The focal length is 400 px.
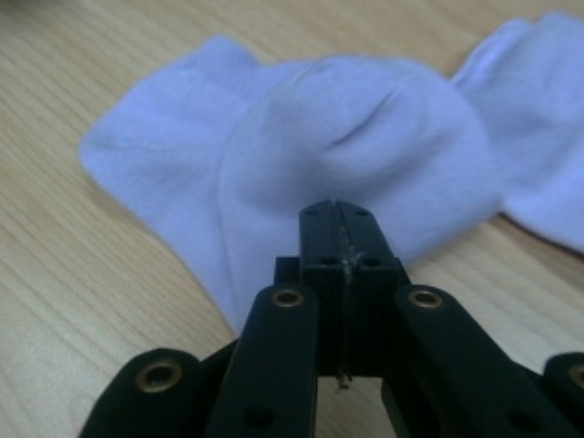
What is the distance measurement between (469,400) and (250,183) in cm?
7.4

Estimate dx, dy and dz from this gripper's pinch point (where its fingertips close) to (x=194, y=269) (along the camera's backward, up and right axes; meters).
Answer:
(-0.005, -0.008, -0.038)

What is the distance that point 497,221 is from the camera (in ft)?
0.421

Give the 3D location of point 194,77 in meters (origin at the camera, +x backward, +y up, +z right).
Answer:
(-0.142, 0.051, -0.035)

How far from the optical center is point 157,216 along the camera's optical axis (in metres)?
0.124

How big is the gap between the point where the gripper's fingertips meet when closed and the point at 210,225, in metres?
0.036

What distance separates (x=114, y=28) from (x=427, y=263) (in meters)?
0.153

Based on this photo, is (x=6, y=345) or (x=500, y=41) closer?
(x=6, y=345)

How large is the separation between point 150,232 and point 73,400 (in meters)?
0.050

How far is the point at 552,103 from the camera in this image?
124mm

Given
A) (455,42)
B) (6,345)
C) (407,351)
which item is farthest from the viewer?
(455,42)

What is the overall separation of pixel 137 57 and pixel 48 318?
0.333 ft

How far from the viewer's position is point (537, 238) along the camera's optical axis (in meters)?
0.126

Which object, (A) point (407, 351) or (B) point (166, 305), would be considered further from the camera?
(B) point (166, 305)

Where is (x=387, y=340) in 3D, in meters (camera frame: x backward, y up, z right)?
(-0.076, -0.023, 0.018)

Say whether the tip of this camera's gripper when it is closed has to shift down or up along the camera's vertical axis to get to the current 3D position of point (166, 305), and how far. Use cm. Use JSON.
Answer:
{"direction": "down", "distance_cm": 1.9}

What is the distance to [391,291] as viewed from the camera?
0.075 meters

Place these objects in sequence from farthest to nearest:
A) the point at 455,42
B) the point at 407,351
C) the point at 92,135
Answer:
the point at 455,42 > the point at 92,135 > the point at 407,351

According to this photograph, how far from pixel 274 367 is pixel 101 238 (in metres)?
0.090

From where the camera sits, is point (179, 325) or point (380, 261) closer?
point (380, 261)

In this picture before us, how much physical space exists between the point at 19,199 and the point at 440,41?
0.168m

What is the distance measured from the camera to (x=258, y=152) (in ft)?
0.337

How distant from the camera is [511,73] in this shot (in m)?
0.129

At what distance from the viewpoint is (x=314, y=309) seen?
0.225ft

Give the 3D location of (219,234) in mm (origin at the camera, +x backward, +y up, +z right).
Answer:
(-122, -5, -22)

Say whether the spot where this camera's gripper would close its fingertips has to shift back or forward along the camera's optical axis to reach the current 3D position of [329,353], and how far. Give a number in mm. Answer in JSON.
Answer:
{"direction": "back", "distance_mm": 33}

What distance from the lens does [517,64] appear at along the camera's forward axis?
0.131m
